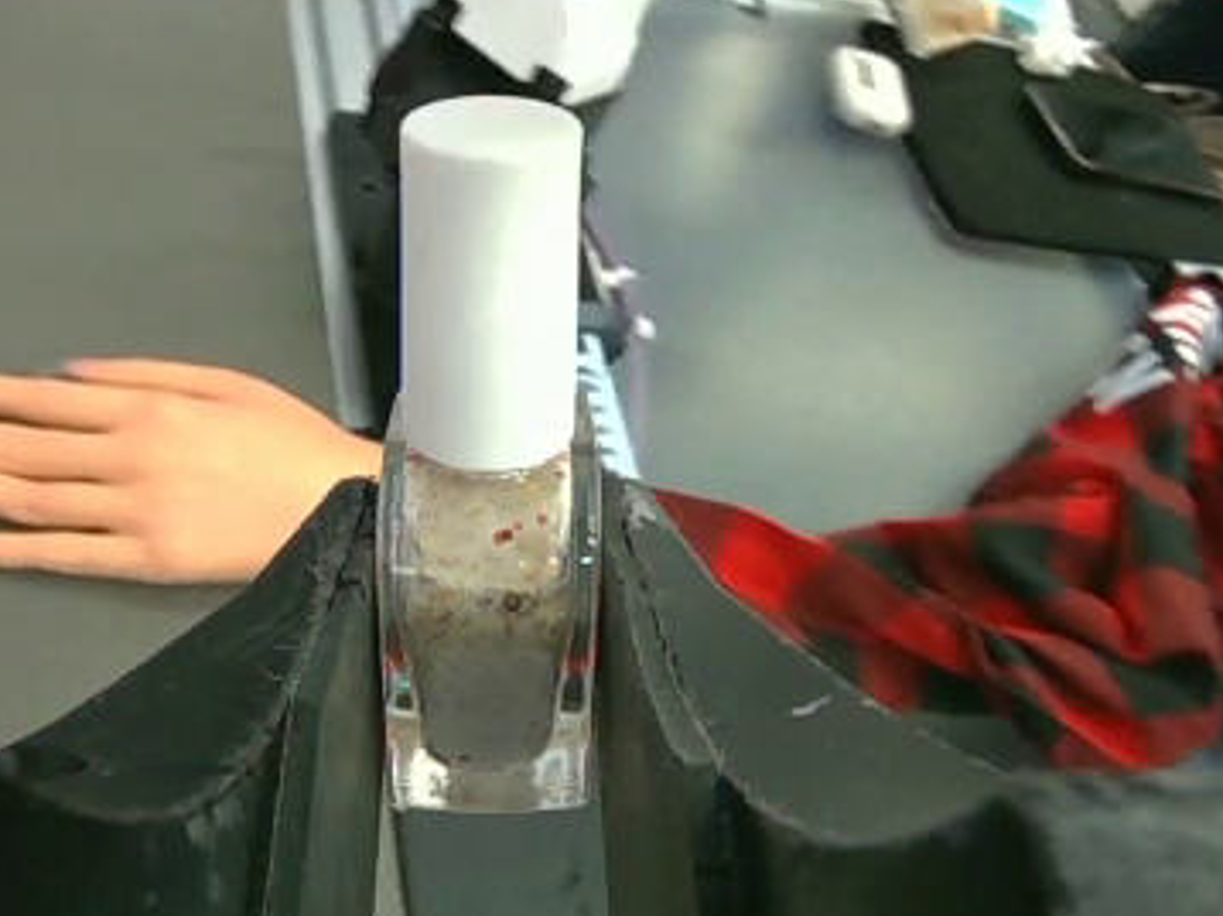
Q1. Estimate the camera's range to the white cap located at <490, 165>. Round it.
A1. Close to 0.11 meters.

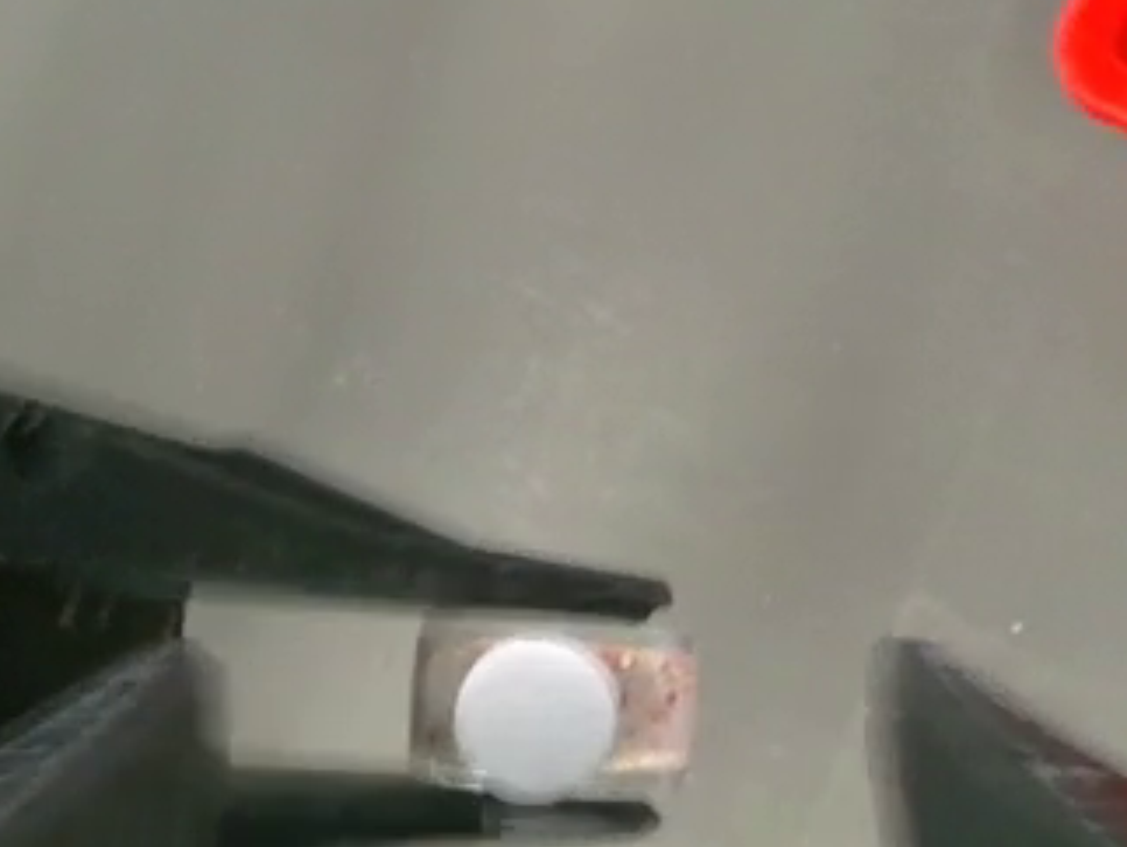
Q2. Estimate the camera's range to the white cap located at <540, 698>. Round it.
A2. Close to 0.16 meters.

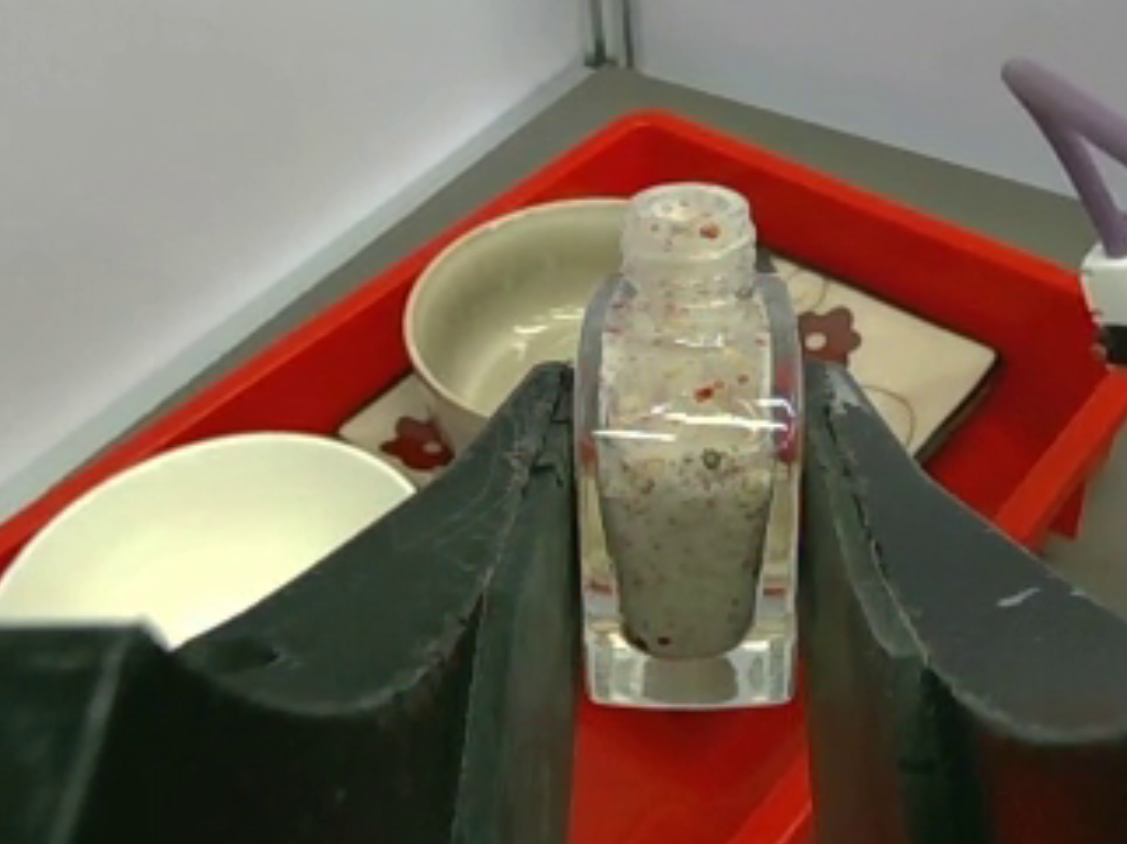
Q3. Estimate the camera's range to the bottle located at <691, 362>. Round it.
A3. Close to 0.13 meters.

